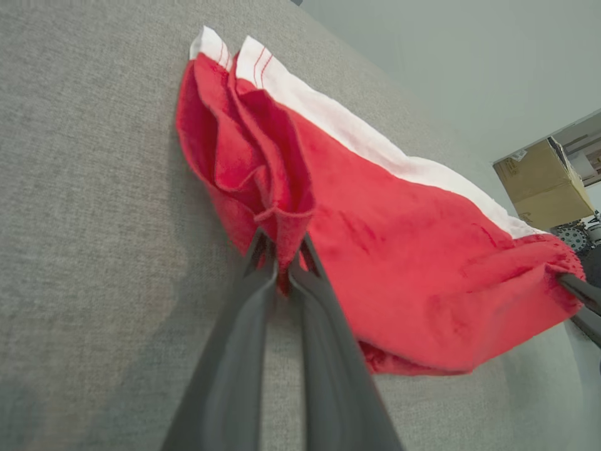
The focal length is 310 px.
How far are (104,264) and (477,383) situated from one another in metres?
0.259

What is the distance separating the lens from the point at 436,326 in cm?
18.3

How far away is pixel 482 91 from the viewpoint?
813 millimetres

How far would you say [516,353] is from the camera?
29.8 cm

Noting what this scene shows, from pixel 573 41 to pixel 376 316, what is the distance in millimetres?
921

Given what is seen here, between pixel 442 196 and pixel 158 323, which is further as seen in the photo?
pixel 442 196

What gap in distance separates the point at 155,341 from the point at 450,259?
0.197 m

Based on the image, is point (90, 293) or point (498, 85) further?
point (498, 85)

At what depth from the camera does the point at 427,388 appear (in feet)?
0.622

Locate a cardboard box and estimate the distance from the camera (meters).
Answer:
[544,185], 1.013 meters

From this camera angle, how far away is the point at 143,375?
94mm

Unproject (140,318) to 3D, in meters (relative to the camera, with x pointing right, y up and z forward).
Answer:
(-0.054, -0.031, 0.098)

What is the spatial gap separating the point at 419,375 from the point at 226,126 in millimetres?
176

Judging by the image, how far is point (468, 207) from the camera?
0.246 metres

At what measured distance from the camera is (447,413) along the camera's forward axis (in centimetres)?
19.9

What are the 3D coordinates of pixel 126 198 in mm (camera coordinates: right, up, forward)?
(-64, 10, 106)

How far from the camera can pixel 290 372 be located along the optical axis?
130mm

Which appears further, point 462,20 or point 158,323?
point 462,20
